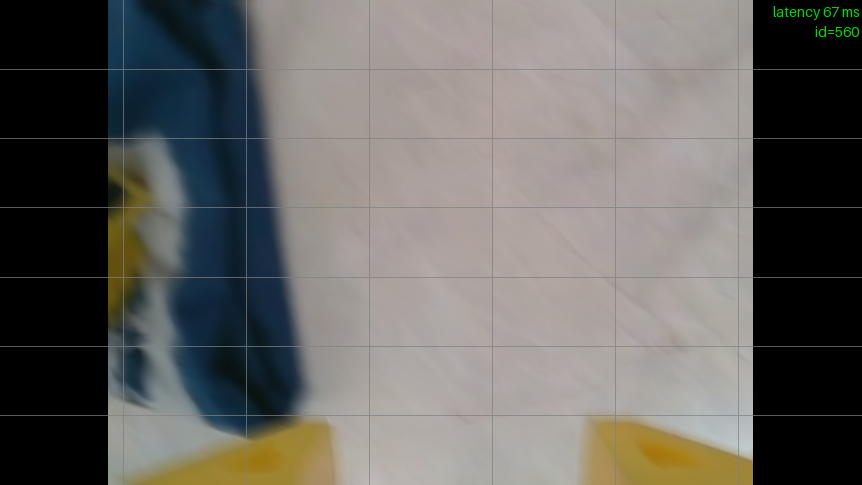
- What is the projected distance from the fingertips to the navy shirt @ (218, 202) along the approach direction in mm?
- 207 millimetres
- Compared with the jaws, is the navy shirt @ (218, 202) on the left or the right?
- Left
